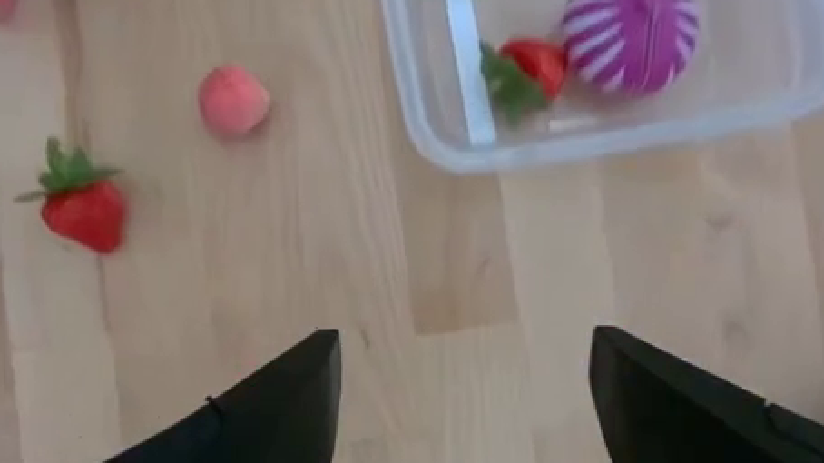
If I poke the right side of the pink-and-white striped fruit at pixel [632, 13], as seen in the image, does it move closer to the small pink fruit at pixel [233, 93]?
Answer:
yes
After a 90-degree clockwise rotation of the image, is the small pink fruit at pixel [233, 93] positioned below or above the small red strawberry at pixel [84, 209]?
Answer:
below
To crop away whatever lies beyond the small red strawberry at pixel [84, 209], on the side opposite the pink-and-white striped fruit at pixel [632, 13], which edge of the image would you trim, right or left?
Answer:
left
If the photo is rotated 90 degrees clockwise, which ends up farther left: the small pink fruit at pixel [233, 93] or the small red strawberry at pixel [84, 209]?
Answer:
the small red strawberry
